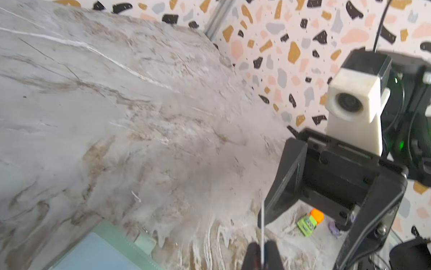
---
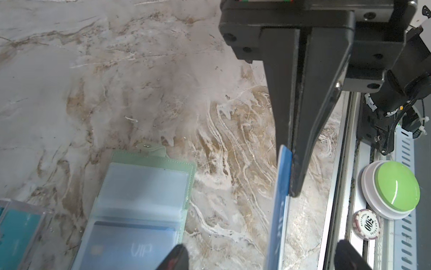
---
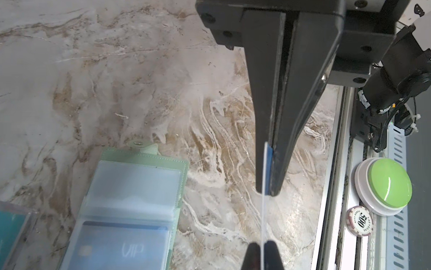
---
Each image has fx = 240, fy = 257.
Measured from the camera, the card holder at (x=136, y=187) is 0.32 meters away.
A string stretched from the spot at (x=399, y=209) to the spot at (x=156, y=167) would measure 0.35 meters.
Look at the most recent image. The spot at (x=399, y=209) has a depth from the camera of 0.33 meters.
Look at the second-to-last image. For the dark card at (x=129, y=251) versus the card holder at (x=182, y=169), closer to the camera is the dark card.
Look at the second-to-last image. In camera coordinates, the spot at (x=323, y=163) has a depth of 0.37 meters.
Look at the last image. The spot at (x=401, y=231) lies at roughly 0.34 meters from the camera.
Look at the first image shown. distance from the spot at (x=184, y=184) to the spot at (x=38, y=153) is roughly 0.18 meters
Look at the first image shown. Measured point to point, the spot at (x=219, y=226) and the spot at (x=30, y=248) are 0.21 meters apart.
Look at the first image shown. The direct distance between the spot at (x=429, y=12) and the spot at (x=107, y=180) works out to 0.75 meters.
